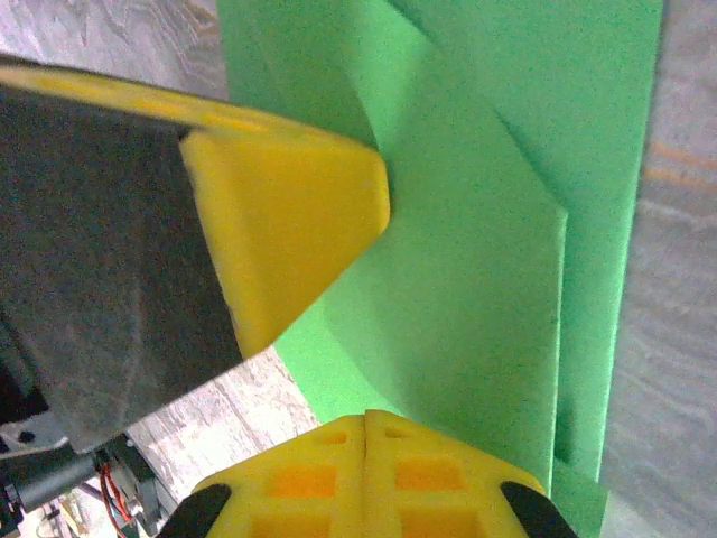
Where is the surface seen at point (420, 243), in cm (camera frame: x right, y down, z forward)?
(1.2, -0.5, 8.5)

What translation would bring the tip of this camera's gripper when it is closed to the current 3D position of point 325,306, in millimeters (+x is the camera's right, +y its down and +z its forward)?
(-10, -26, 18)

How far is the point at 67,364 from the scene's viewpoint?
6.2cm

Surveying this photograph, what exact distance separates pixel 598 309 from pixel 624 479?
2.9cm

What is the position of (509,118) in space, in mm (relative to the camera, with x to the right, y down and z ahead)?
(23, -23, 67)

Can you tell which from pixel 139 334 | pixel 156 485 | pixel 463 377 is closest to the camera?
pixel 139 334

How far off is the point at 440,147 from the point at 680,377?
50 millimetres

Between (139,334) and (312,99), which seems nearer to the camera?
(139,334)

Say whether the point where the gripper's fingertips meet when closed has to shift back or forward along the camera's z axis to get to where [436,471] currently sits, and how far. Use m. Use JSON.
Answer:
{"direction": "back", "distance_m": 0.022}

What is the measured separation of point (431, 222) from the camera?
8.2 cm

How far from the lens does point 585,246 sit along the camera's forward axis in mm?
64

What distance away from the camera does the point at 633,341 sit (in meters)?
0.064

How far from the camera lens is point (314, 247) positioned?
0.072 m

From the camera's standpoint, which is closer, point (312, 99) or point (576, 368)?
point (576, 368)

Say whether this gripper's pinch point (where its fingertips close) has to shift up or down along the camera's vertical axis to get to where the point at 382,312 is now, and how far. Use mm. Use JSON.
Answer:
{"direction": "up", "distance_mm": 26}

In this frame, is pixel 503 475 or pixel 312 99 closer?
pixel 503 475

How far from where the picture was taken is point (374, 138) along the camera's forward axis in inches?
3.34

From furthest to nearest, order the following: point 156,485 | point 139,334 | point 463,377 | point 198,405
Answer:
point 156,485 → point 198,405 → point 463,377 → point 139,334

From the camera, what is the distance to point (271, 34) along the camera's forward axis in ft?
0.313

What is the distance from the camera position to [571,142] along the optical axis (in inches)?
2.43

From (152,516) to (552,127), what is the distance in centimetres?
37.3

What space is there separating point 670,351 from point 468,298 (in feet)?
0.103

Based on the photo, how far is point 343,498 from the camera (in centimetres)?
6.0

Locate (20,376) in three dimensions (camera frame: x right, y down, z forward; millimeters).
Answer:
(-60, 19, 76)

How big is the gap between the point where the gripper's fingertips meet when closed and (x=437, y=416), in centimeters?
1.6
